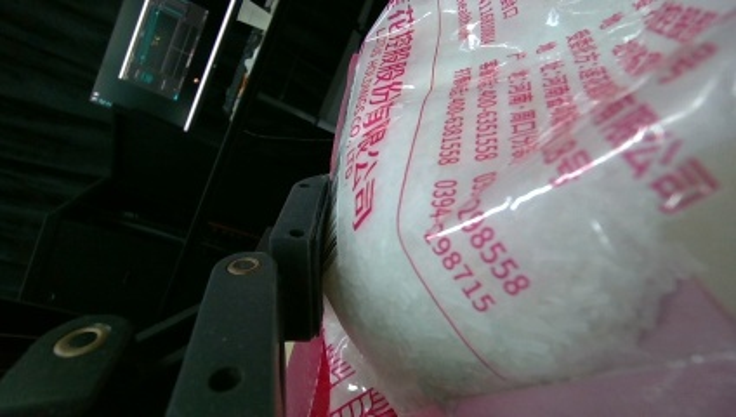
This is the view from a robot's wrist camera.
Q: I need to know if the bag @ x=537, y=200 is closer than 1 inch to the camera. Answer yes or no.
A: No
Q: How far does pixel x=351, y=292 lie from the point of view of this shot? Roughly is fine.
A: 3 inches
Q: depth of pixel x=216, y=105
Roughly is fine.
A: 68 inches
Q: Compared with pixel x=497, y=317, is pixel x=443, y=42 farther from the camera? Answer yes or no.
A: Yes
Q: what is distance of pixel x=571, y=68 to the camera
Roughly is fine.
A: 3 inches
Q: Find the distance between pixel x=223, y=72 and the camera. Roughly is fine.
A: 67 inches
